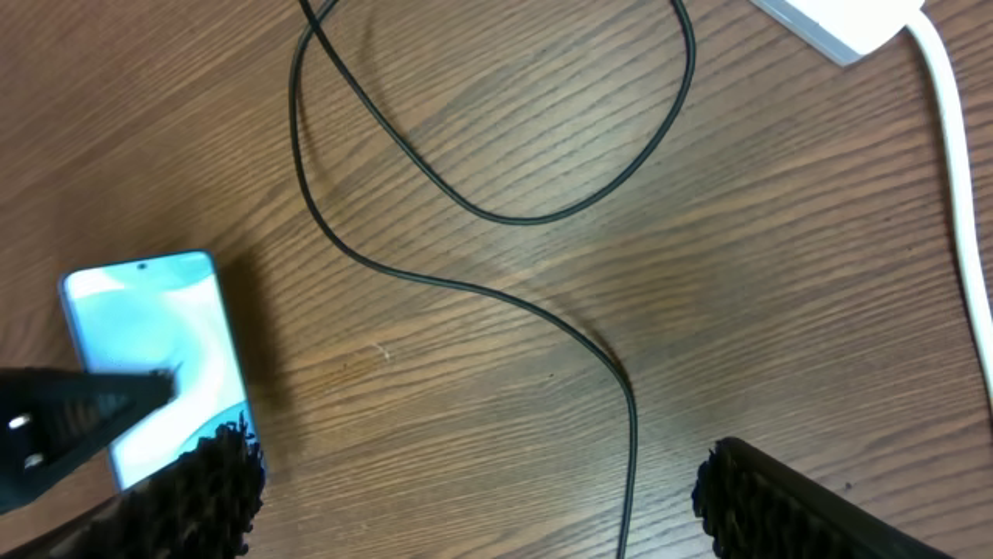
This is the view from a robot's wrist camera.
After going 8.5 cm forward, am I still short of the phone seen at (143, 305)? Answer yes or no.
yes
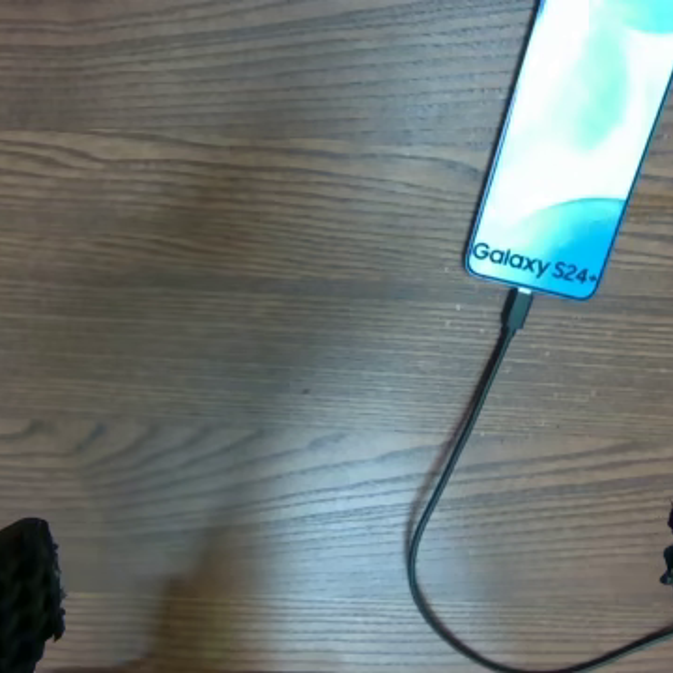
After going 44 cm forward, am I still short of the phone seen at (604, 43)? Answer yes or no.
no
